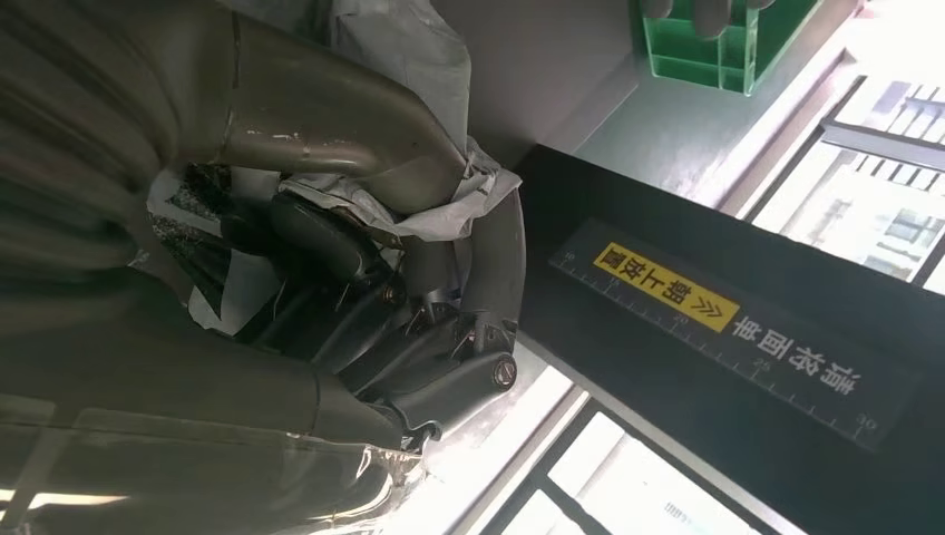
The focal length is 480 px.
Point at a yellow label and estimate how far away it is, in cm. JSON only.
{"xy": [658, 281], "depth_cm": 27.6}
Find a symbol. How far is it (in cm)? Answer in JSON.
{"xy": [710, 309], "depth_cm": 25.7}
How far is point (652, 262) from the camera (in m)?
0.282
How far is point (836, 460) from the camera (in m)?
0.209
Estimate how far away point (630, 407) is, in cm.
25.2
